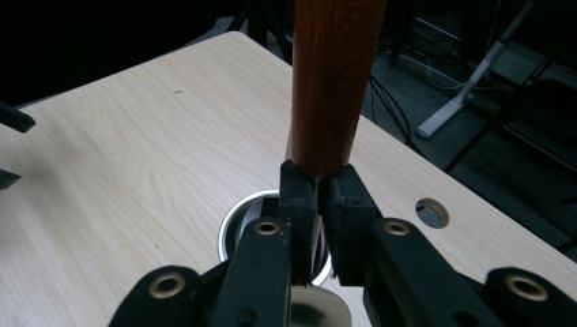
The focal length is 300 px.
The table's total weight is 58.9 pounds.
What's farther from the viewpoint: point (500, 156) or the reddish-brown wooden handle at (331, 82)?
Point (500, 156).
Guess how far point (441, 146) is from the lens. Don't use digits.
One hundred forty centimetres.
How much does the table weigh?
58.9 pounds
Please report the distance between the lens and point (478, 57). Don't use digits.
One hundred seventy-seven centimetres.
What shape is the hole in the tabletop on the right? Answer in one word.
Round
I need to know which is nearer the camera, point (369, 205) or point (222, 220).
Point (369, 205).
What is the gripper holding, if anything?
It is holding a reddish-brown wooden handle.
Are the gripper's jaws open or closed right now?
The jaws are closed, pinched together around something.
